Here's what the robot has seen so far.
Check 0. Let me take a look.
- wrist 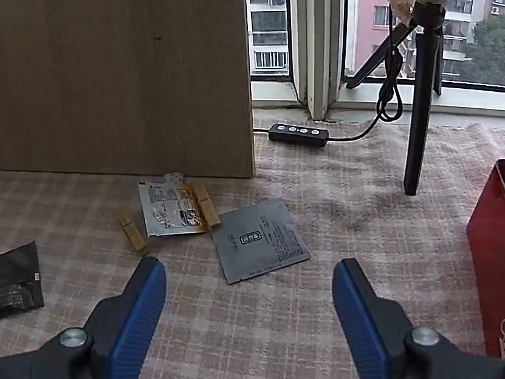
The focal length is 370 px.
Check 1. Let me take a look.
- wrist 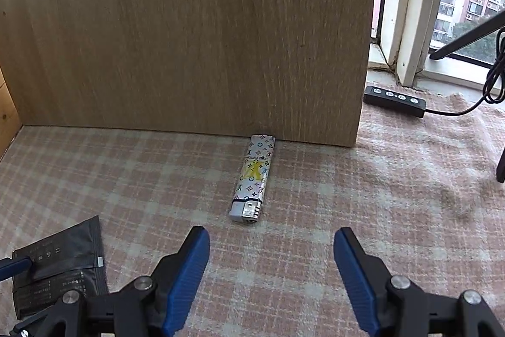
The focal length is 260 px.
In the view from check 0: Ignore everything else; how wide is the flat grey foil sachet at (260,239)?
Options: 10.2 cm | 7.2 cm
7.2 cm
